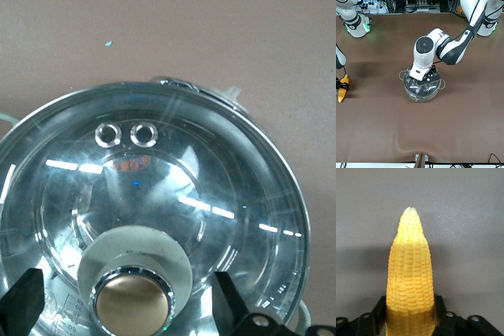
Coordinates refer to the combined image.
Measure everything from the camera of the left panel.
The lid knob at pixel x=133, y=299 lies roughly 1.4 cm from the fingertips.
